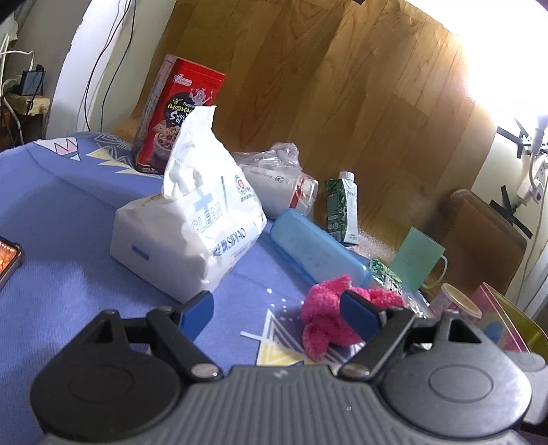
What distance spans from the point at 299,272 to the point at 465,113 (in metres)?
0.484

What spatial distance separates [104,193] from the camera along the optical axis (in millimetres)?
242

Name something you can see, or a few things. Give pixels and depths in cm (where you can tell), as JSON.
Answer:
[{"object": "clear plastic bag", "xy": [277, 181]}, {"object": "green carton", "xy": [343, 212], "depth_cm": 42.3}, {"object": "red box", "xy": [178, 113], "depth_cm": 32.6}, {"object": "blue case", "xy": [319, 250], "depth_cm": 27.9}, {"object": "small tub", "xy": [461, 303], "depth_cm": 28.5}, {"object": "tissue pack", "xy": [192, 236], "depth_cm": 15.6}]

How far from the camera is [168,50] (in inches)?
15.51

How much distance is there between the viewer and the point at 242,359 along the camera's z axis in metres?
0.152

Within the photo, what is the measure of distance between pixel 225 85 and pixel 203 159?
334mm

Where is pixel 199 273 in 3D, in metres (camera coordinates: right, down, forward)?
(-0.053, 0.025, 0.159)

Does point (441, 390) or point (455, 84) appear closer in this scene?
point (441, 390)

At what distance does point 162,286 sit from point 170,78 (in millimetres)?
290

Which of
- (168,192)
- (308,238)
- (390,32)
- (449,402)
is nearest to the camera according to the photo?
(449,402)

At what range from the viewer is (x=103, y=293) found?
0.461ft

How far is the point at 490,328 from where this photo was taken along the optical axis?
0.299 m

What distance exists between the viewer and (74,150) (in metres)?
0.284

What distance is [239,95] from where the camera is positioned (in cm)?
43.7

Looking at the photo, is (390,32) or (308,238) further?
(390,32)

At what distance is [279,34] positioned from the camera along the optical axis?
14.86 inches

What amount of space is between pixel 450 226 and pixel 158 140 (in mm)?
574

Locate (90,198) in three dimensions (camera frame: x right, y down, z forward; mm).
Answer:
(-207, -40, 219)
